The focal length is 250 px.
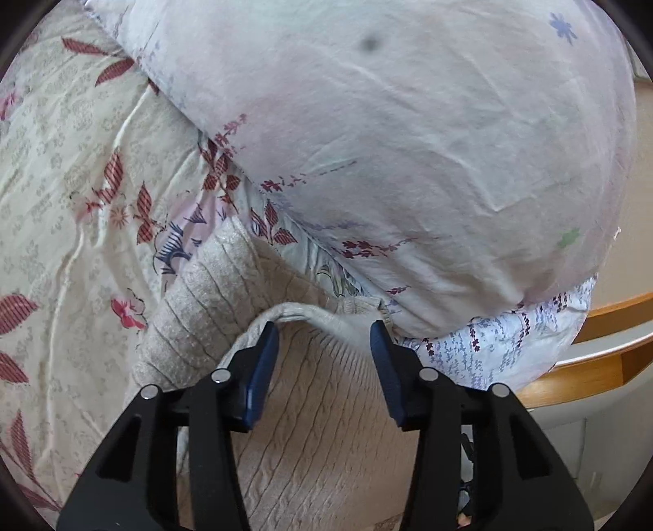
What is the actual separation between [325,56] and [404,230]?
8.9 cm

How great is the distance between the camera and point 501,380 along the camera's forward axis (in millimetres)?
321

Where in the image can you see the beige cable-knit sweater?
[322, 417]

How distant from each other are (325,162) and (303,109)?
0.083 ft

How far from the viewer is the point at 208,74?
73 mm

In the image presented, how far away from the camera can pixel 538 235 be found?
10.7cm

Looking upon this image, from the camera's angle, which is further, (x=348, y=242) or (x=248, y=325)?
(x=348, y=242)

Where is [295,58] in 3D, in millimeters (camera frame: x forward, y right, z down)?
(64, -10, -72)

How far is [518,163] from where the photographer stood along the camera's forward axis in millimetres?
78

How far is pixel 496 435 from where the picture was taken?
0.044 m

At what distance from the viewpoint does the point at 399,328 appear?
25.3cm

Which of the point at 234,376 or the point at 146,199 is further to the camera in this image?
the point at 146,199

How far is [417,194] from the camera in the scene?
10.1 cm

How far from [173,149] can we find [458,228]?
15.4cm

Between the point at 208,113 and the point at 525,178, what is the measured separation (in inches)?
5.93

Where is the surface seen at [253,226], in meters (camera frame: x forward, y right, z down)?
(0.148, -0.044, -0.025)

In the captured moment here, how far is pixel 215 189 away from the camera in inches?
5.03

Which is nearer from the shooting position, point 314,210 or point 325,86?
point 325,86
